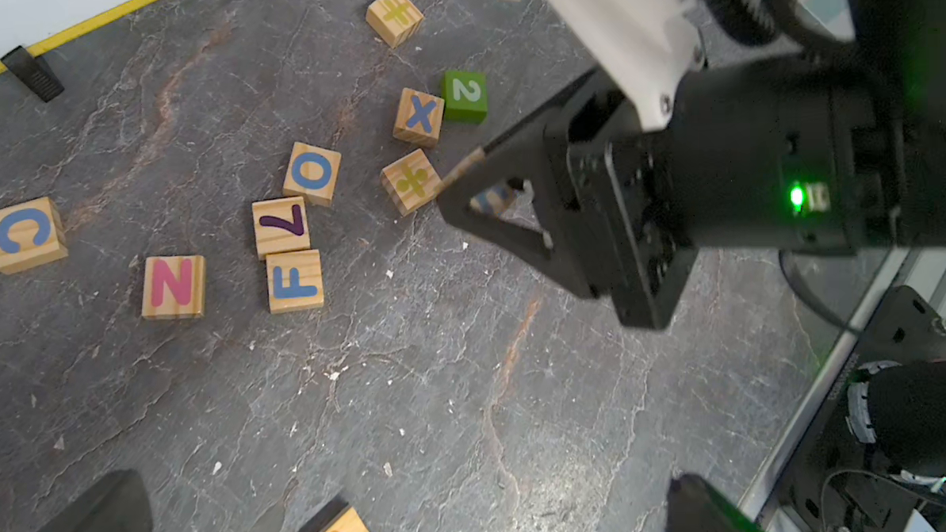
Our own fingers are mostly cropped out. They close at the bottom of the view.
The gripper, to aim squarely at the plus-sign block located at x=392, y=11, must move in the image up.
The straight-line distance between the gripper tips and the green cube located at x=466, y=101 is 12 in.
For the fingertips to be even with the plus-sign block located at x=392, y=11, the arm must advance 13 in.
